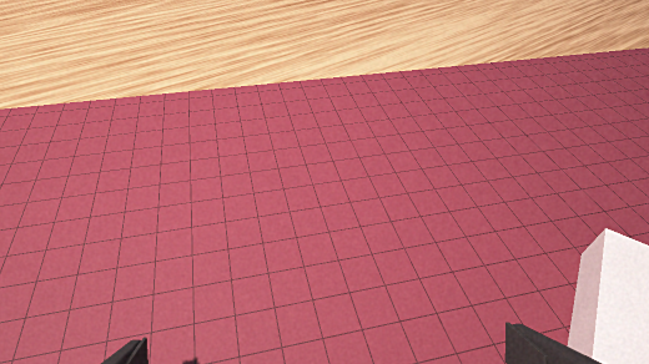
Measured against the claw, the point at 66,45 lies left.
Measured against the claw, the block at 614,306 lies right.
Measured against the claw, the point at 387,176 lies right.
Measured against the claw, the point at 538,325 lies right.
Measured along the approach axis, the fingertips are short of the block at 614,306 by 0.01 m.
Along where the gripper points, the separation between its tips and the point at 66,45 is 0.19 m.
